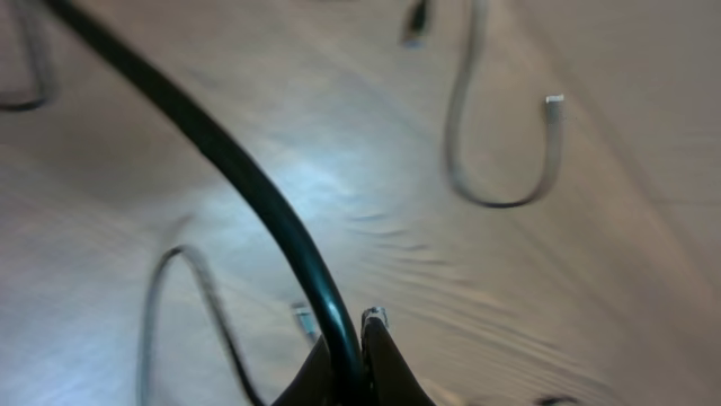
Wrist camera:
- more distant of the point at x=585, y=309 / the point at x=119, y=147: the point at x=585, y=309
- the point at x=94, y=125 depth estimate: 25.7 centimetres
- depth to the point at x=614, y=372: 55.1 centimetres
- the point at x=671, y=248 → the point at x=99, y=112 length: 73.9 centimetres
- far object the point at x=99, y=112 vs the point at x=323, y=141: the point at x=323, y=141
- the point at x=671, y=248 depth (from camera): 55.6 centimetres
